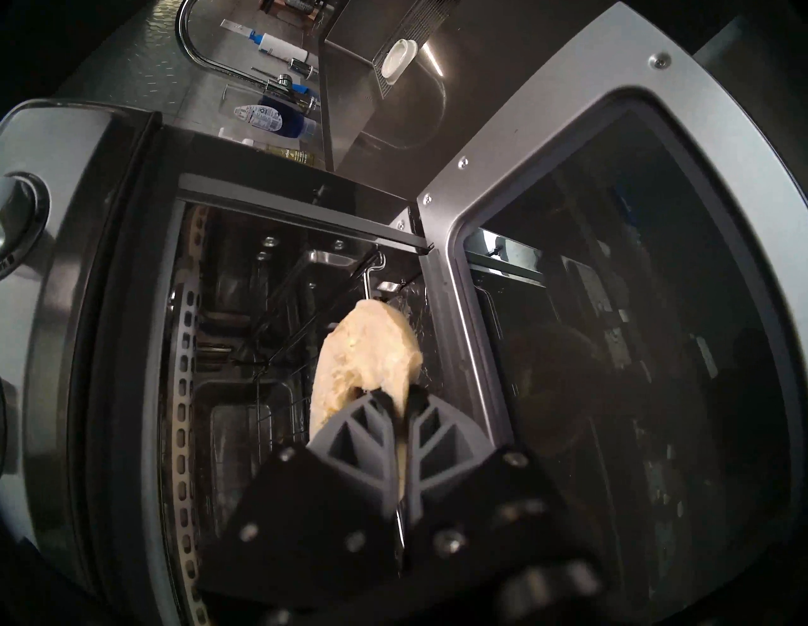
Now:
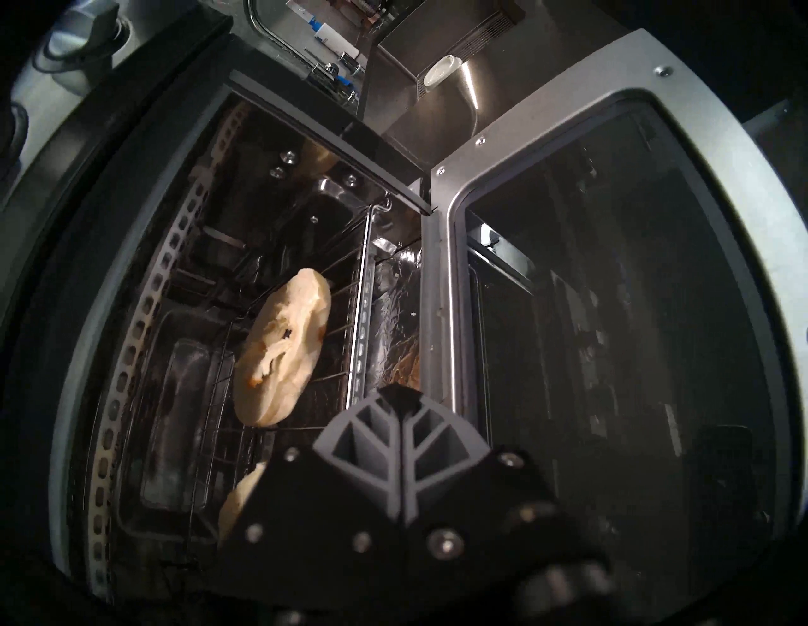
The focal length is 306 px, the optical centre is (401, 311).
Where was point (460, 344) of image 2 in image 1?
[490, 395]
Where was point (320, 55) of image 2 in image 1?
[269, 68]
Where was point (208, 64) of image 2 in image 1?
[150, 180]
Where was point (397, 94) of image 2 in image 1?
[357, 87]
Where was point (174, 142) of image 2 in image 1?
[147, 297]
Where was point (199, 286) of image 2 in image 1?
[217, 355]
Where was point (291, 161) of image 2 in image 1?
[272, 244]
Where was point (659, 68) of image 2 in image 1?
[654, 57]
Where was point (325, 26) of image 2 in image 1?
[266, 36]
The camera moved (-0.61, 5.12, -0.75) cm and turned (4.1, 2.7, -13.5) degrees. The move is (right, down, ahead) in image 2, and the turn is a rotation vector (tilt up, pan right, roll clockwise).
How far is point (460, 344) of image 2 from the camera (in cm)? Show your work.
In image 1: (490, 395)
Lens distortion: small
Corrected for the turn = (490, 395) rotated by (-4.1, -2.7, 13.5) degrees = (452, 435)
Disparity in y = 435 - 344 = 91 px
Pixels from centre = 435 - 311 = 124 px
Depth = (focal length · move down - pixels from centre · move ahead) / disparity = (306 · 5.12 - 124 · (-0.75)) / 91 = (1566.72 - (-93)) / 91 = 1659.72 / 91 = 18.2 cm
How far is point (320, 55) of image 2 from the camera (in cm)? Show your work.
In image 1: (269, 68)
Lens distortion: too large to triangulate
Depth ≈ 80.9 cm
